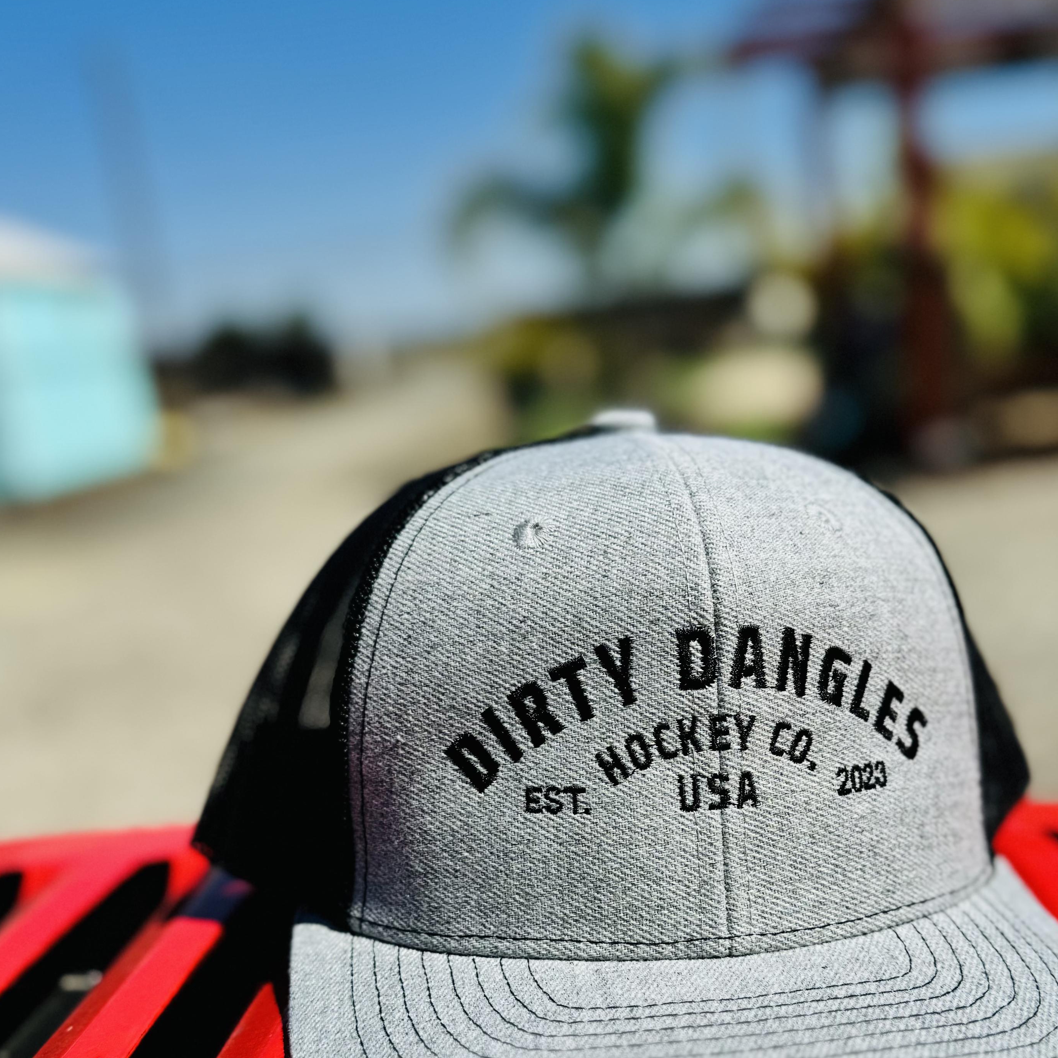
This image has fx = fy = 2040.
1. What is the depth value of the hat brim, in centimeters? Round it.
About 42 centimeters.
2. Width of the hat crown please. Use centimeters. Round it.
About 14 centimeters.
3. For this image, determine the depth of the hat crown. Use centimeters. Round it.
About 45 centimeters.
